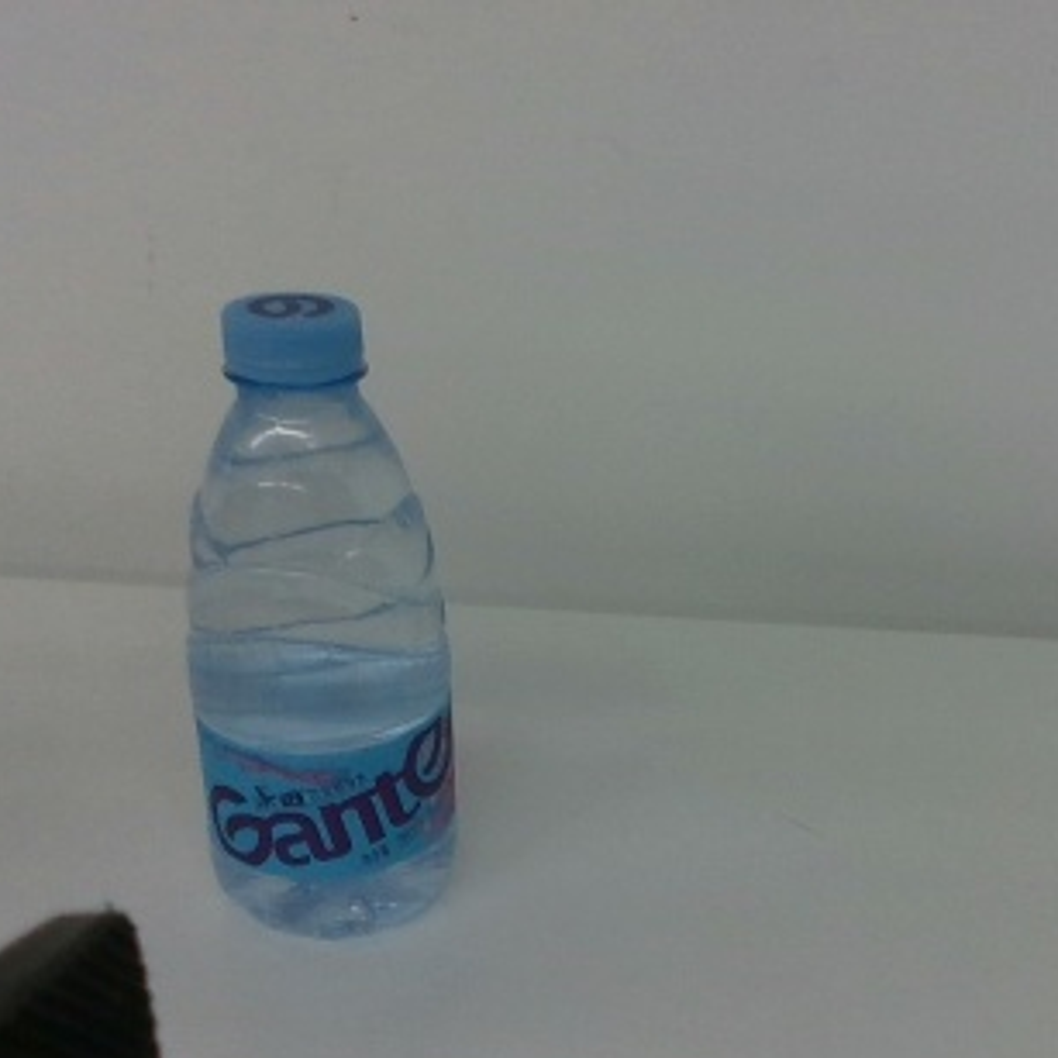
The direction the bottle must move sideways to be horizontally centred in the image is right.
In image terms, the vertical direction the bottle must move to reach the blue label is down.
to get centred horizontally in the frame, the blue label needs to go right.
